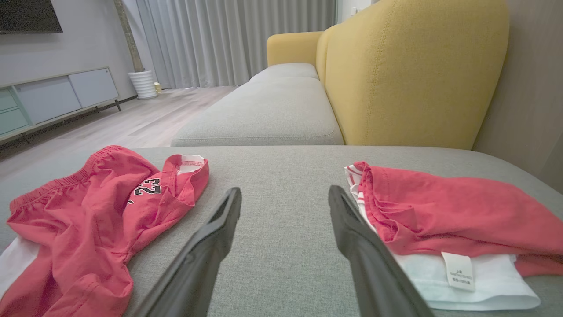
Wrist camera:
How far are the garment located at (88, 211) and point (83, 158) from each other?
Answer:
372 mm
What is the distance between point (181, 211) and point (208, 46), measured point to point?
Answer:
3930 mm
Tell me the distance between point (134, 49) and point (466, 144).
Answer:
3879 mm
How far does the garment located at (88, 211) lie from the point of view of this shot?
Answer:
225 mm
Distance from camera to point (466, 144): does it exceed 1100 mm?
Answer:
no
